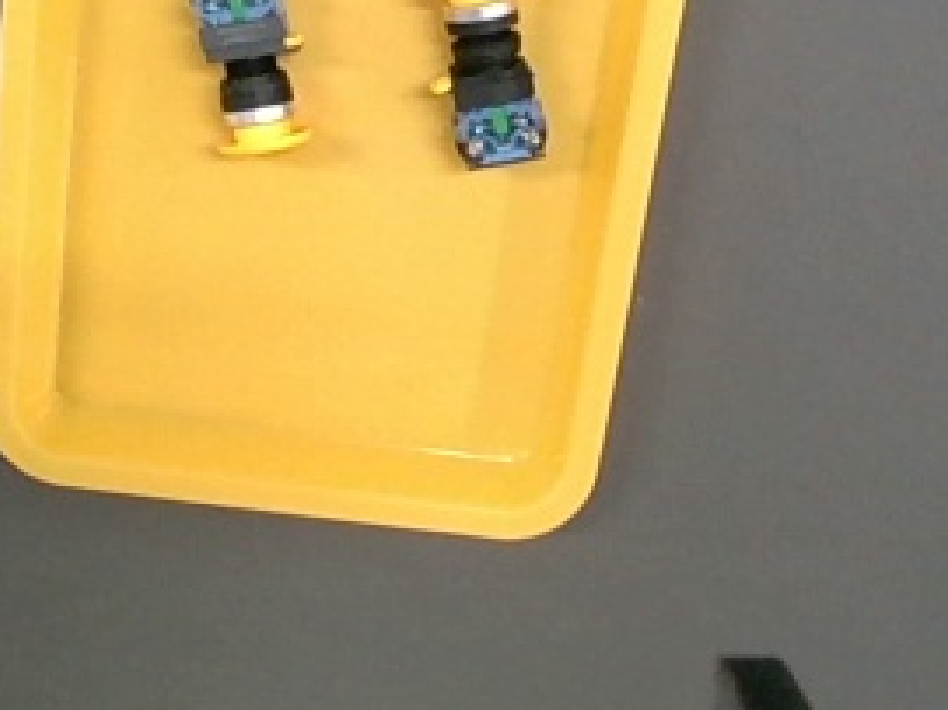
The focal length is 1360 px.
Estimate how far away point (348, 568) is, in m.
0.628
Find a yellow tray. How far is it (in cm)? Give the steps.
Pixel: (351, 327)
Endpoints: (0, 64), (655, 151)
Apparent span = sqrt((655 - 0)^2 + (151 - 64)^2) = 661 px
Physical span: about 26.6 cm
Depth = focal length * physical span / apparent span = 1360 * 26.6 / 661 = 54.7 cm
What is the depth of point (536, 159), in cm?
54.8
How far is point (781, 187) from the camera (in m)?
0.579
